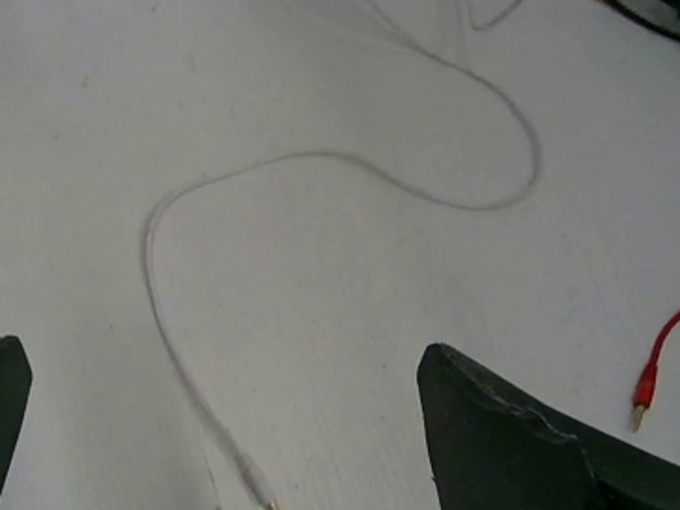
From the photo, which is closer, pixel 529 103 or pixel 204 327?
pixel 204 327

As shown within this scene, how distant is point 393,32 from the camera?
0.41 meters

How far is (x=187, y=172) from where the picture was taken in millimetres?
346

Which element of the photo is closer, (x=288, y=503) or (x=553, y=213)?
(x=288, y=503)

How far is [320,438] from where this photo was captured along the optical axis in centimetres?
32.0

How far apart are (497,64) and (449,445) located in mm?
327

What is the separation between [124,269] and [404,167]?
0.495 feet

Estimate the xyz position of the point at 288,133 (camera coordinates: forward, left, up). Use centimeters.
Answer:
(36.9, 2.6, 6.1)

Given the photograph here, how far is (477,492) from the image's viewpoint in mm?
116

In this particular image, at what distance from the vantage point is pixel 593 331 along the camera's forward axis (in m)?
0.38

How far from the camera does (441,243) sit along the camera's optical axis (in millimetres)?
370

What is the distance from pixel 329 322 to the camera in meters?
0.34

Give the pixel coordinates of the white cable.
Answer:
[148, 258]

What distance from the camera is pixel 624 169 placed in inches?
16.44

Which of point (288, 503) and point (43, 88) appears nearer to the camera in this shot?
point (288, 503)

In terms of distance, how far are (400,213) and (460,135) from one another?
2.36 inches

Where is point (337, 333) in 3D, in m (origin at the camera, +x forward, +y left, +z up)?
(0.339, 0.002, -0.036)

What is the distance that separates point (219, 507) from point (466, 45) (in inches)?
10.96
